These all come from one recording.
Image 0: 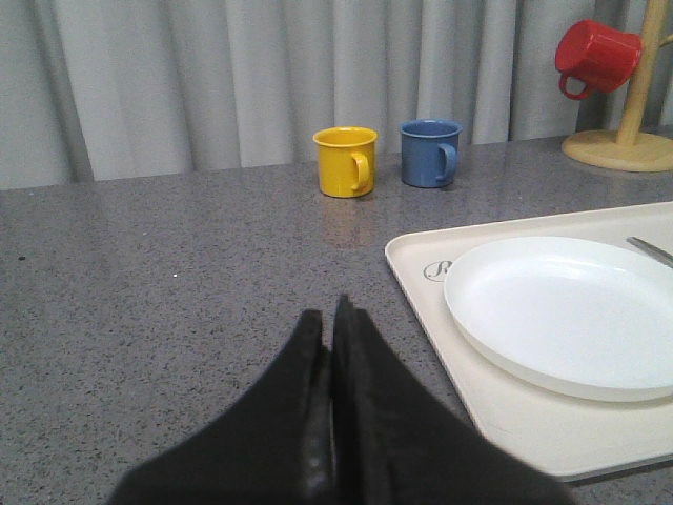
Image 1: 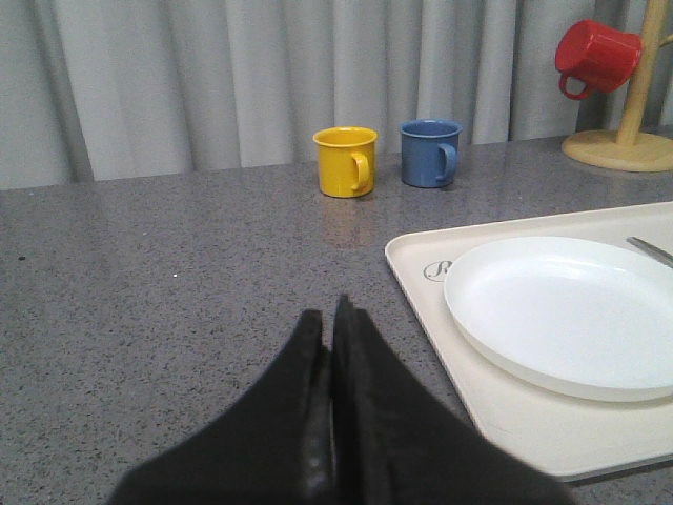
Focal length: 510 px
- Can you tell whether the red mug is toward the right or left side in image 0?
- right
